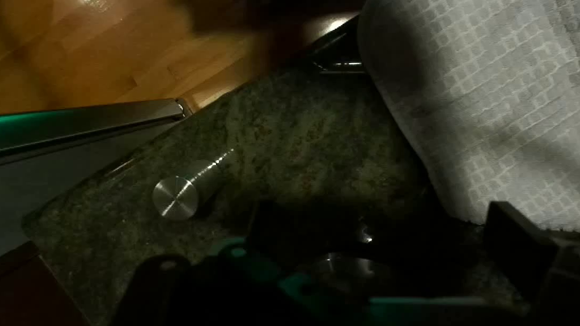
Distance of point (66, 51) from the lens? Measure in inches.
54

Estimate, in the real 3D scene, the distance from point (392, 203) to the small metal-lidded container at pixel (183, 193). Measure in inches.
9

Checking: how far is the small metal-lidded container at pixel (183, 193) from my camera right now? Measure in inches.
15

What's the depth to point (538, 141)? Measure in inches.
16

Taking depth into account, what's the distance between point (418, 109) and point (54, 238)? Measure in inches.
18

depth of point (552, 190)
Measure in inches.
16

